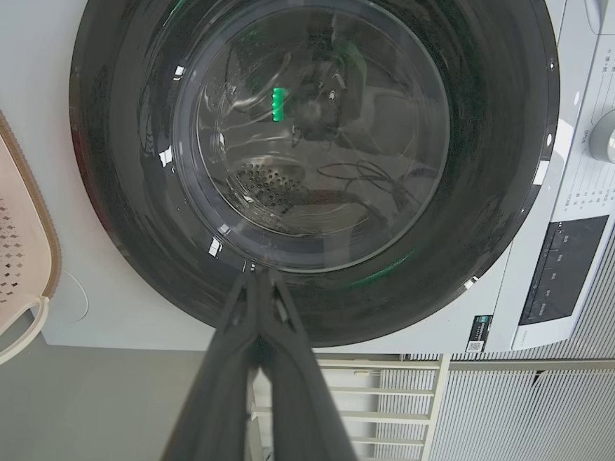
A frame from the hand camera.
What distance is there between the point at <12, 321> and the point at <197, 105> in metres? 0.309
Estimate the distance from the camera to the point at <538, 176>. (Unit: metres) 0.324
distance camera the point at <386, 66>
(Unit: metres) 0.325
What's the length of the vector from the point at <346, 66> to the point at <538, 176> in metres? 0.200
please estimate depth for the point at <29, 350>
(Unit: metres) 0.473
